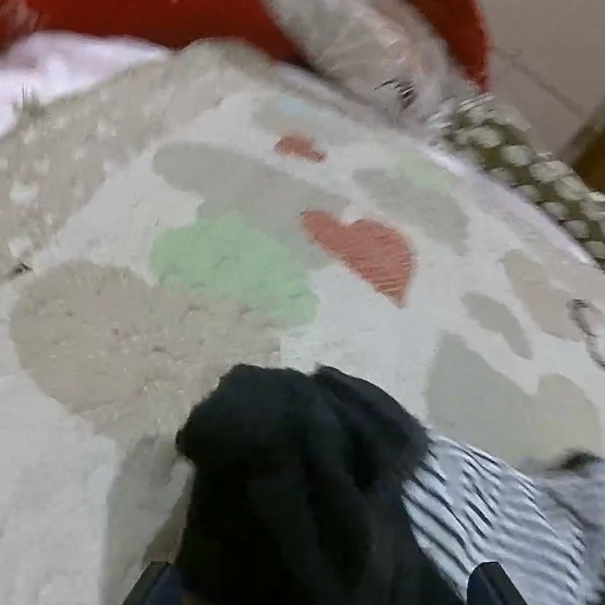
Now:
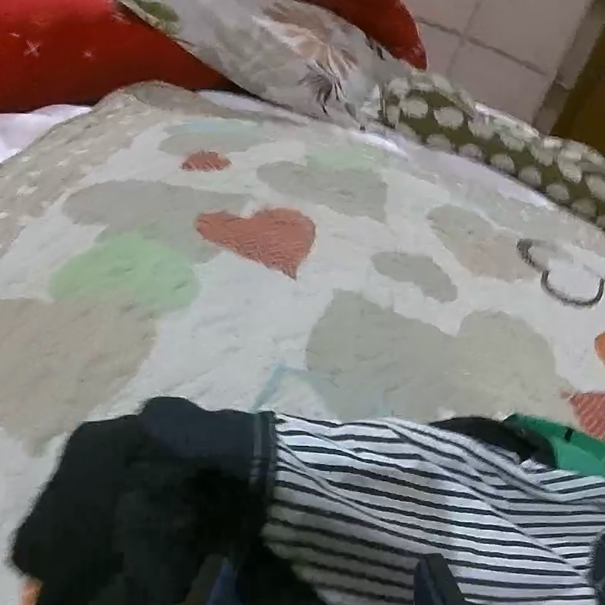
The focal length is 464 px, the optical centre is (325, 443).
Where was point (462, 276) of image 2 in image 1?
[534, 332]
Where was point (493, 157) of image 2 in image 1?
[547, 202]
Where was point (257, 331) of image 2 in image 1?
[378, 365]
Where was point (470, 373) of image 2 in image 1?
[545, 438]
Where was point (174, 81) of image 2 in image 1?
[253, 45]
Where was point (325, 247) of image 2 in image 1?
[423, 277]
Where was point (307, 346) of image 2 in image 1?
[423, 390]
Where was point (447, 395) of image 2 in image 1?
[529, 456]
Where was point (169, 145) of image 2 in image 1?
[262, 119]
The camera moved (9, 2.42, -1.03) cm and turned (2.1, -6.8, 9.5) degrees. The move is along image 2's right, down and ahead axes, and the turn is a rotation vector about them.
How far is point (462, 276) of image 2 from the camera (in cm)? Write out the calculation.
In image 1: (534, 332)
Lens distortion: too large to triangulate
Estimated depth ≈ 35.5 cm
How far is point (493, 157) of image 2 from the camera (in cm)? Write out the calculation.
In image 1: (547, 202)
Lens distortion: too large to triangulate
Estimated depth ≈ 56.2 cm
